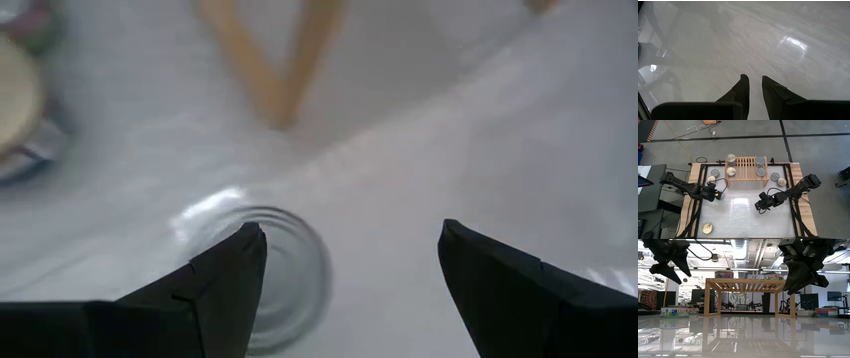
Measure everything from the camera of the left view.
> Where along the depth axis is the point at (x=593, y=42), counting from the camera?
408 millimetres
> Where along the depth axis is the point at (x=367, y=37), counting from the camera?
307 millimetres
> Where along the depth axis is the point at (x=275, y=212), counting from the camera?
237 millimetres
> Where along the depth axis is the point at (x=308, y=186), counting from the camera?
250 millimetres
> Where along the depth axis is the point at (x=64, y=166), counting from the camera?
207 millimetres
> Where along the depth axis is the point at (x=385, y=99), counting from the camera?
293 millimetres
